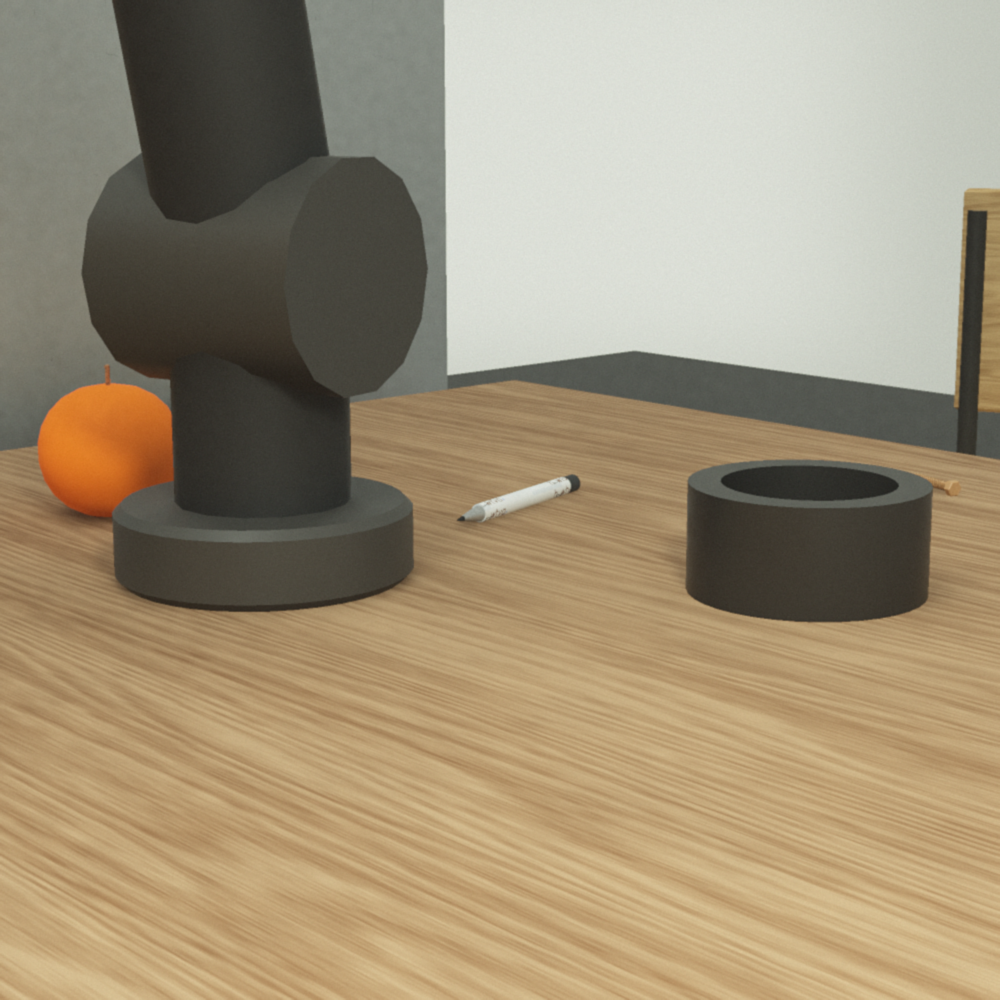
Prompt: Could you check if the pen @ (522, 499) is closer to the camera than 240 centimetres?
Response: Yes.

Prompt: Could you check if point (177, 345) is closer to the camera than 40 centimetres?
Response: No.

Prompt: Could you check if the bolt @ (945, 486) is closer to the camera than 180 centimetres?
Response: Yes.

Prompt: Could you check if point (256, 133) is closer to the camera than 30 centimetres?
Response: No.

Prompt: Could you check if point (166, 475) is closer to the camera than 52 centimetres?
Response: No.

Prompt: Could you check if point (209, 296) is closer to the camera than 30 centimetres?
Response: No.

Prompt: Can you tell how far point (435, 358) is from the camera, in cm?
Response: 152.7 centimetres.

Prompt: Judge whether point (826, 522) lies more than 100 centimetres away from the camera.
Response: No.

